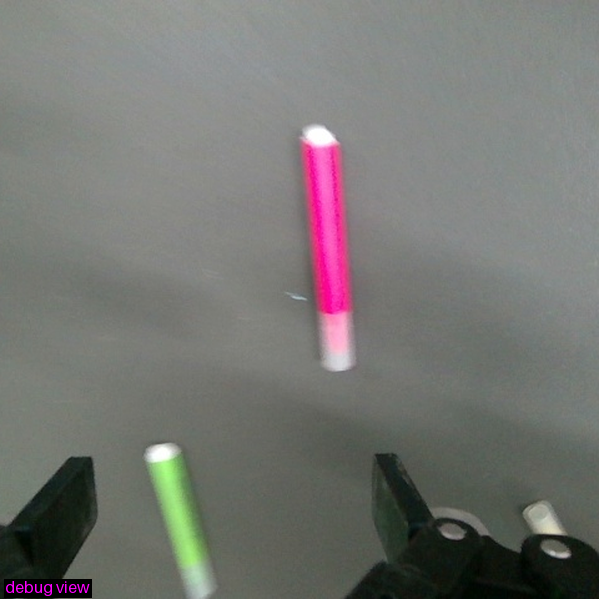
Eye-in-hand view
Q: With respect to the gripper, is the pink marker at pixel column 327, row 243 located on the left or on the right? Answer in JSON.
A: {"answer": "right"}
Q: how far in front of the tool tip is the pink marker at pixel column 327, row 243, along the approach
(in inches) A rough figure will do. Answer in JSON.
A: {"answer_in": 4}
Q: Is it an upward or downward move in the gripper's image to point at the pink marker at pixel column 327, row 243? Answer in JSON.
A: {"answer": "up"}
